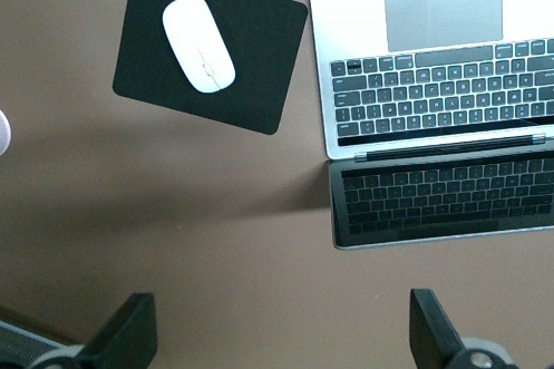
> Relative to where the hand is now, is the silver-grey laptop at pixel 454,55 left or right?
right
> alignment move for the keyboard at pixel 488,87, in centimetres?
22.0 cm right; 9.1 cm up
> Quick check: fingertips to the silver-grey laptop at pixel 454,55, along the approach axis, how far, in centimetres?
35.3 cm
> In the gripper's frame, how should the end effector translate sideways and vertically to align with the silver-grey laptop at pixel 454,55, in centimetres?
17.6 cm right; 12.8 cm up
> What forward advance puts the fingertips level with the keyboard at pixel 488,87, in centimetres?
35.9 cm
